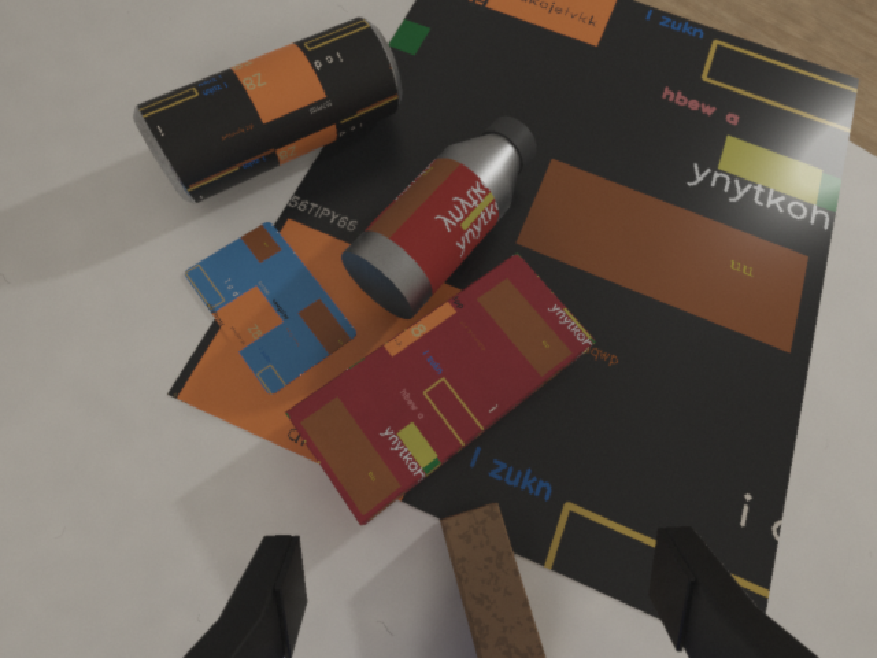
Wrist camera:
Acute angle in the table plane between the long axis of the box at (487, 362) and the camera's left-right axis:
37°
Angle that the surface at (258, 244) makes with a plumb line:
90°
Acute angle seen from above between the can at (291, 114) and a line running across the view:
32°
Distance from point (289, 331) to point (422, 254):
8.4 cm
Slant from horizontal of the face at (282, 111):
47°
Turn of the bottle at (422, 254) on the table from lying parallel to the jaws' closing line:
51°
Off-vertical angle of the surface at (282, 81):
71°
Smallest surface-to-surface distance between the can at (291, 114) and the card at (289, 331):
2.4 cm
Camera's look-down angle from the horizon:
70°
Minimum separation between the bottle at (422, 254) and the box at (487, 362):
0.5 cm
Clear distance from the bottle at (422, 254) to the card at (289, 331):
1.6 cm
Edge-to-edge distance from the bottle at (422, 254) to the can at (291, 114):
4.4 cm
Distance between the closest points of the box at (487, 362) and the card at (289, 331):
1.9 cm
